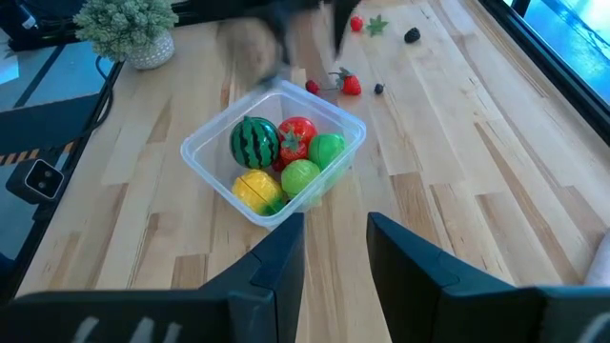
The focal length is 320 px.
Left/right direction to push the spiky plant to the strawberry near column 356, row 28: right.
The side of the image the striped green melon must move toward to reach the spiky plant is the left.
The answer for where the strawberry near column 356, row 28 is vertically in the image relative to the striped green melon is up.
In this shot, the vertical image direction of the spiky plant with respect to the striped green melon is up.
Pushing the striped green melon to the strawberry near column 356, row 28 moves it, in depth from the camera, farther
